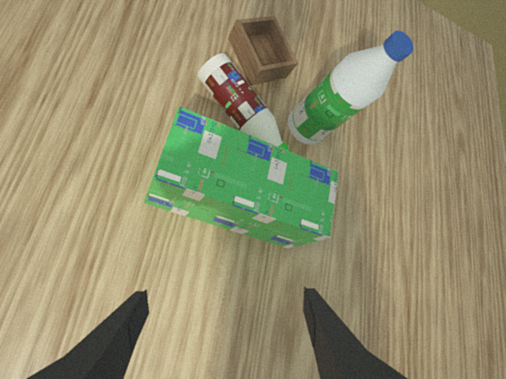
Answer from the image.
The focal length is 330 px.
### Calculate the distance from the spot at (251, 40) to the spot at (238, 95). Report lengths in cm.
14.6

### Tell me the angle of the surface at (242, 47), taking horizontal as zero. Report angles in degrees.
90

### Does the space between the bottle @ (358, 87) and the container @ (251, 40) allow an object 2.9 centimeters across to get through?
yep

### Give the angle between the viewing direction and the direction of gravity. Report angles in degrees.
28

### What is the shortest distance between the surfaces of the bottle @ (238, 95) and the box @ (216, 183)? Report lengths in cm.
2.3

